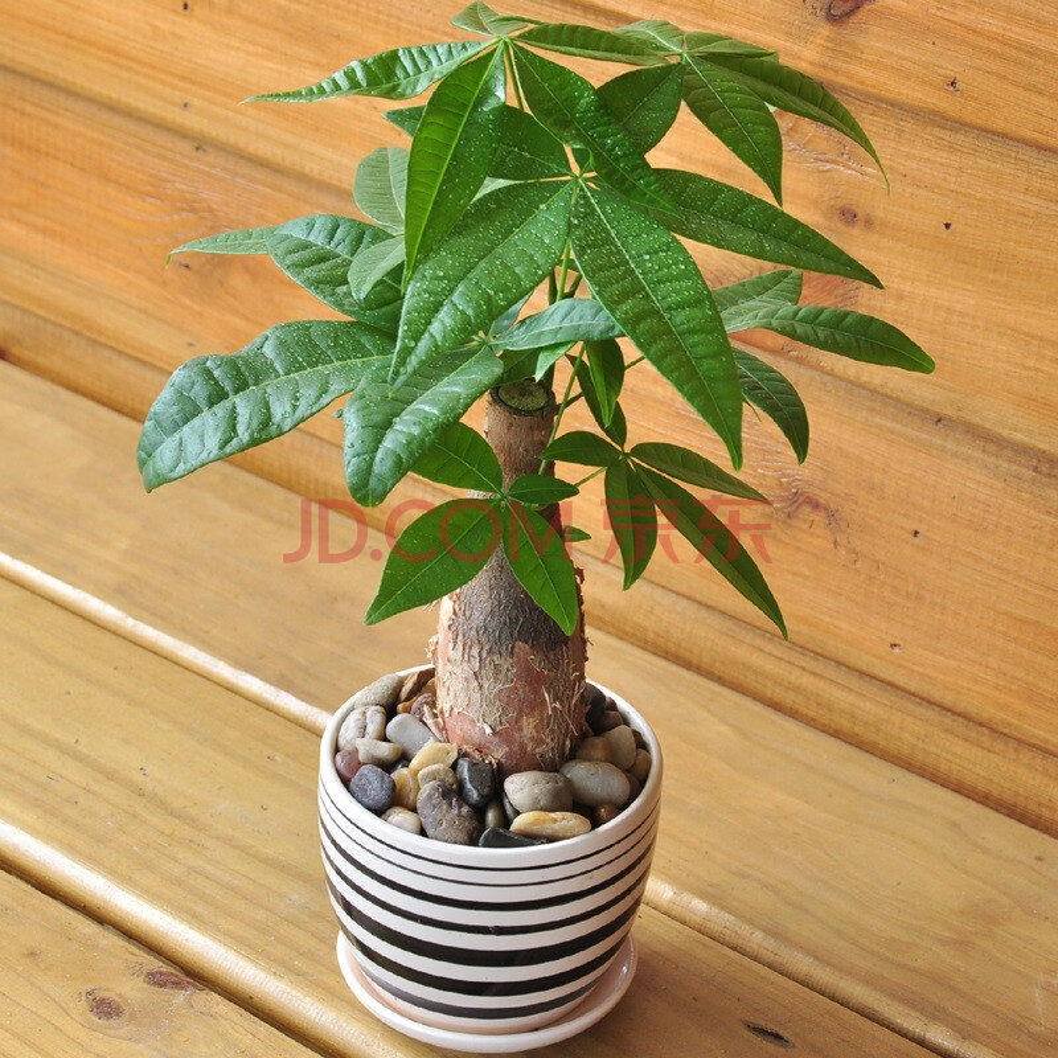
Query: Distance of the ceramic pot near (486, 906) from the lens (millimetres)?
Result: 794mm.
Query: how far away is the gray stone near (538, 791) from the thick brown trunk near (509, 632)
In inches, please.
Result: 2.3in.
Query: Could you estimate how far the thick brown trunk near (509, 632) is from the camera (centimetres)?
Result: 81.9cm.
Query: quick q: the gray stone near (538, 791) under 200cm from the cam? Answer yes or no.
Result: Yes.
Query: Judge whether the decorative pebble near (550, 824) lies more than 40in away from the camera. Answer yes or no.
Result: No.
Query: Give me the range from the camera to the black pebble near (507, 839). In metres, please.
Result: 0.802m.
